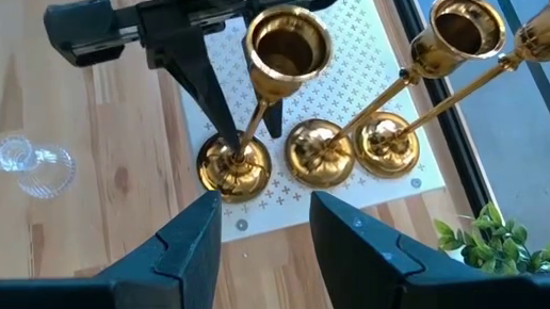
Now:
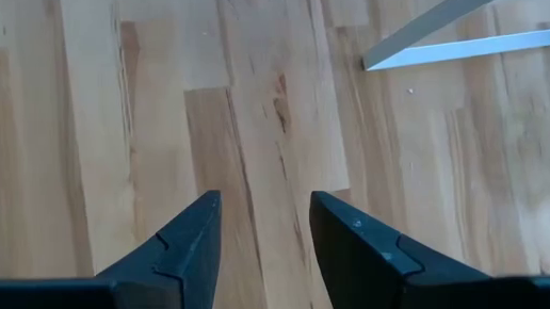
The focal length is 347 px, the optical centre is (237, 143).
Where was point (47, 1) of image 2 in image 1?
out of view
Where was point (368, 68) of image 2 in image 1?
hidden
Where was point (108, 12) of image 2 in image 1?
[24, 218]
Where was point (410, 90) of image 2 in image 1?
[245, 254]
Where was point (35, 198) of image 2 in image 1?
out of view
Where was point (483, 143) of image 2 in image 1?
[306, 291]
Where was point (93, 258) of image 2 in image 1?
out of view
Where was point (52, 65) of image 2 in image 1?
out of view
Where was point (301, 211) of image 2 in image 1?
out of view
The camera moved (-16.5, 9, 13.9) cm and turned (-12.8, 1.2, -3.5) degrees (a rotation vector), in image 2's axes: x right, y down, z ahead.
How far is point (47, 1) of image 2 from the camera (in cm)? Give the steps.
Match in image 1: out of view, so can't triangulate
Depth by eye: about 27.8 cm
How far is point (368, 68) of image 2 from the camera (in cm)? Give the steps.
Match in image 1: hidden, so can't triangulate
Depth by eye: about 30.9 cm
